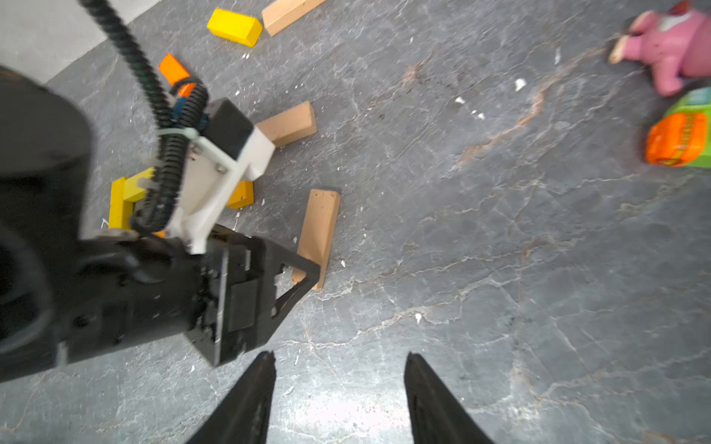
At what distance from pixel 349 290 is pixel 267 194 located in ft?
0.456

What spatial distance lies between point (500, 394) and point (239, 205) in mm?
293

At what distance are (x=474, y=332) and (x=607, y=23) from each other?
25.9 centimetres

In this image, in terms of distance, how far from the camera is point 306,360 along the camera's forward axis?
237mm

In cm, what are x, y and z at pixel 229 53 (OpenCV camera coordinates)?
(-16.1, -22.4, 35.5)

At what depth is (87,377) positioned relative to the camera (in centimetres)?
33.4

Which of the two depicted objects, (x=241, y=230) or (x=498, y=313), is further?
(x=241, y=230)

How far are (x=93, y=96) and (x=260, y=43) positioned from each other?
37.9 centimetres

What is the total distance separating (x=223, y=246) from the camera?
155 mm

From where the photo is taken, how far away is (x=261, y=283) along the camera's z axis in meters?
0.163

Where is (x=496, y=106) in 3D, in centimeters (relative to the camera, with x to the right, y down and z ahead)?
(13.8, -9.7, 22.1)

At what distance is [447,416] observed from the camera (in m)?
0.063

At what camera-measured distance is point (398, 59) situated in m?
0.263

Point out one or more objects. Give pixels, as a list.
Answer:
- pink toy (670, 50)

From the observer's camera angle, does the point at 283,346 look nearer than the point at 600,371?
No

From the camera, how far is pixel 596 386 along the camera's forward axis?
0.168m

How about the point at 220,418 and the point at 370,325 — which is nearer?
the point at 220,418

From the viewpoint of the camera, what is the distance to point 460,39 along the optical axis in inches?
9.62
